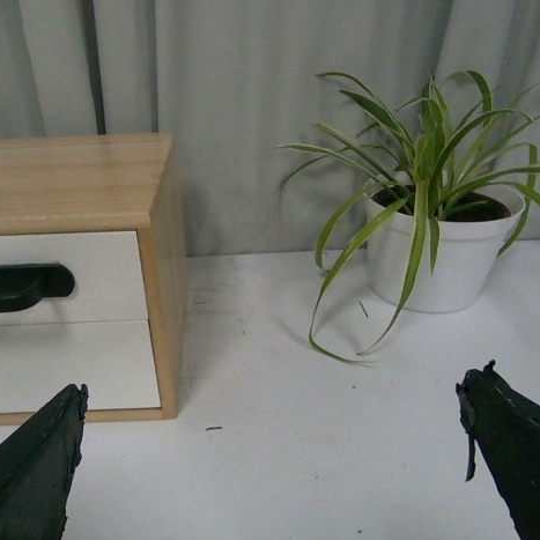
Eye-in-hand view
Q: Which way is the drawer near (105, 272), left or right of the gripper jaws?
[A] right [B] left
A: B
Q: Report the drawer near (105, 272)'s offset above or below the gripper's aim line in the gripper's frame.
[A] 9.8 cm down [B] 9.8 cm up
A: A
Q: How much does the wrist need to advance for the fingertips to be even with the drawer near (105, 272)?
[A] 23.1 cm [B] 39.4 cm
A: A
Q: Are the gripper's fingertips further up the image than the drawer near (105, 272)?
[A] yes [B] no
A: B
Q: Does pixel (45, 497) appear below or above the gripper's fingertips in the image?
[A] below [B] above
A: A
